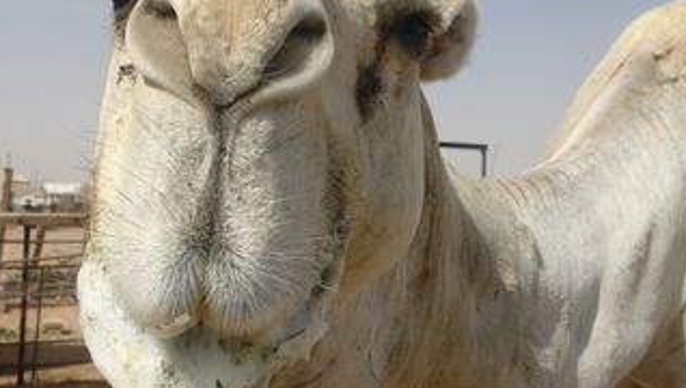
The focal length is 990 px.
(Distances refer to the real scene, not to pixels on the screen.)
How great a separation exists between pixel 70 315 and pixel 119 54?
52.9 feet

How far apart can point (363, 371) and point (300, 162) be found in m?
0.83

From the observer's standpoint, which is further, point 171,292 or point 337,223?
point 337,223

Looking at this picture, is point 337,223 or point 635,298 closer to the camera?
point 337,223

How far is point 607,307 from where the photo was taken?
293cm

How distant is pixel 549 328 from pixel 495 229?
312 millimetres

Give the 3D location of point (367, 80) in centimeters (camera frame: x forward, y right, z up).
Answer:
(186, 5, 21)

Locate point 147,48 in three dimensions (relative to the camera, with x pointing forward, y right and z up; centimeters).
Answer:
(139, -28, 21)

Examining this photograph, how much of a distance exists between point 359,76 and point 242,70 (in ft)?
1.74

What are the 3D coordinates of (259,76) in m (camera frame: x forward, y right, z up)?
(1.36, -0.12, 0.16)

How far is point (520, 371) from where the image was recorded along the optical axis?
8.51 feet

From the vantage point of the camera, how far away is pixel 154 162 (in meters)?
1.36

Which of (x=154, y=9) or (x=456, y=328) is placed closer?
(x=154, y=9)

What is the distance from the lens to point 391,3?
1.89 meters

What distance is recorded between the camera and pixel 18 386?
10367mm

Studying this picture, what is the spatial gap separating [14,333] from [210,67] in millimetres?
14599

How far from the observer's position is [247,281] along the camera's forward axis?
4.54 feet

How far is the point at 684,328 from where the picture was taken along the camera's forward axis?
3279 mm

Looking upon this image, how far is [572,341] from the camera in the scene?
109 inches

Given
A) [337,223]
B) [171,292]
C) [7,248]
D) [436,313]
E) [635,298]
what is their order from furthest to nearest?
[7,248] → [635,298] → [436,313] → [337,223] → [171,292]

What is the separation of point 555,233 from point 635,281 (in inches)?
14.0

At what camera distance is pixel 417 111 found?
6.82 ft

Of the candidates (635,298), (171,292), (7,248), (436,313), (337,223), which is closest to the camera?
(171,292)
